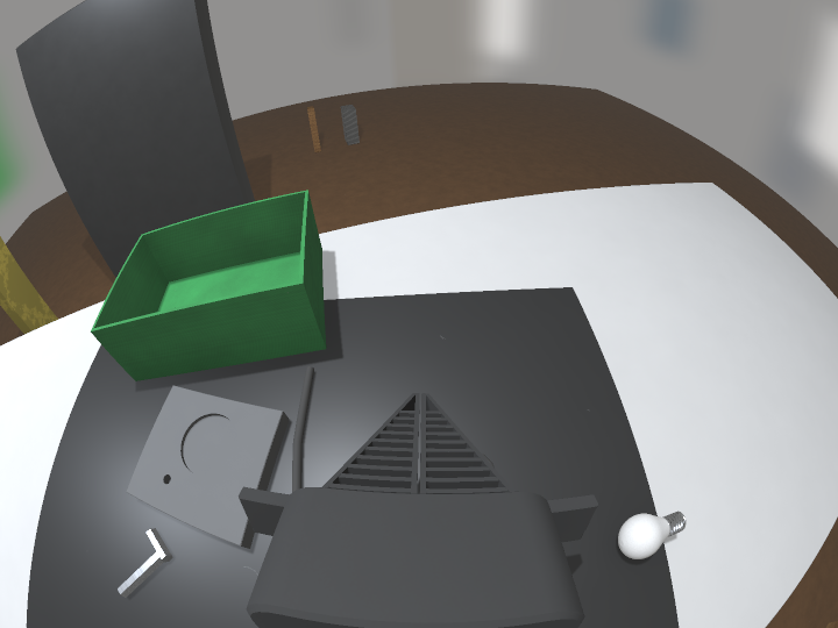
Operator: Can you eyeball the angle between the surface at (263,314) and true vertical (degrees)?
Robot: approximately 0 deg
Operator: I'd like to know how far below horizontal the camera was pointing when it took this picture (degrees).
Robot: approximately 48 deg
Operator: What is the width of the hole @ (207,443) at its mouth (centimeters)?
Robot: approximately 5 cm
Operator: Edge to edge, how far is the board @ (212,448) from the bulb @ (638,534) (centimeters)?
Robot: approximately 21 cm
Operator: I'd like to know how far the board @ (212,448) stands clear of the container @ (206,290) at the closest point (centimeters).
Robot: approximately 2 cm
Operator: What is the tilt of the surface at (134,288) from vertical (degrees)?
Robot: approximately 0 deg
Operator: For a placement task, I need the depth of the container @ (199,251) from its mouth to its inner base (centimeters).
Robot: approximately 7 cm
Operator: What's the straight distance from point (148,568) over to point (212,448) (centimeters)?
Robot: approximately 10 cm
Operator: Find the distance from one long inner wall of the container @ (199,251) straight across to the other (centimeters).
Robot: approximately 13 cm
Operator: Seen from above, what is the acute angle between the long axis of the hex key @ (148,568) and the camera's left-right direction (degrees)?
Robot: approximately 51 deg
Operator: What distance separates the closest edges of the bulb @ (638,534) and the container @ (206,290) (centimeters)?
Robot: approximately 24 cm
